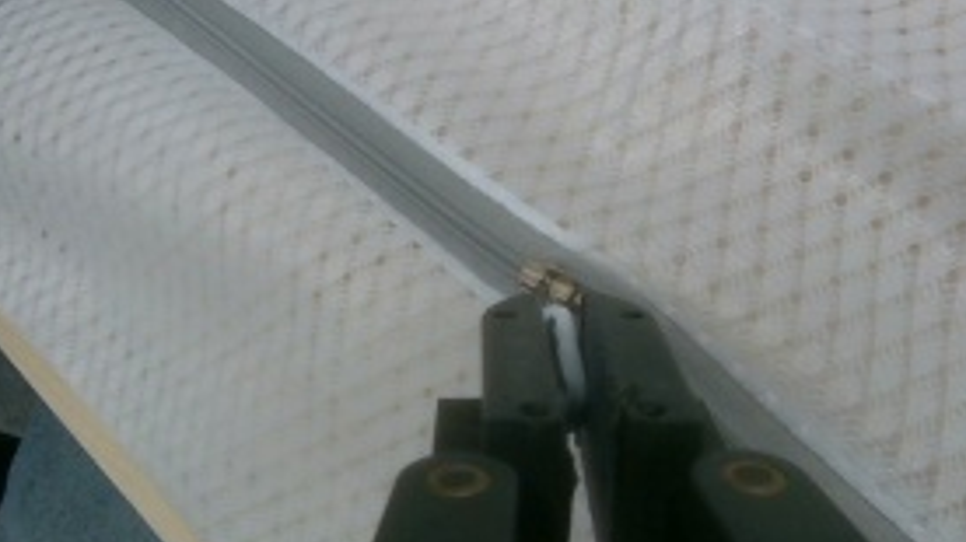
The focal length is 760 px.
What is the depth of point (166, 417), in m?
0.18
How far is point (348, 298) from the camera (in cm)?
16.5
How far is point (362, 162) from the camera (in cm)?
17.1
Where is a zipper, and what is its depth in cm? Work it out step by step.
Position in the image: (474, 222)
Opposite edges: (470, 270), (517, 204)
Span in the image = sqrt((517 - 470)^2 + (270 - 204)^2) = 81 px
True span: about 1.7 cm
Distance = focal length * true span / span in the image = 760 * 1.7 / 81 = 16.0 cm
